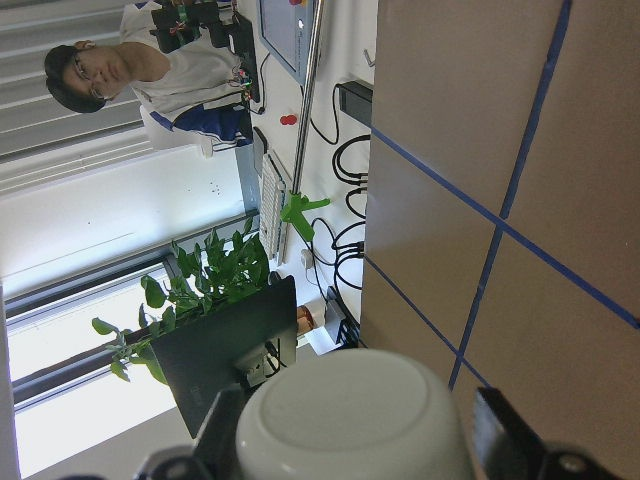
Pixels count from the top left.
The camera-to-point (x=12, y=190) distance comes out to 124 inches.
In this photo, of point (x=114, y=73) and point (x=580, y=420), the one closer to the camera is point (x=580, y=420).
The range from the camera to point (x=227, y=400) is 6 inches.
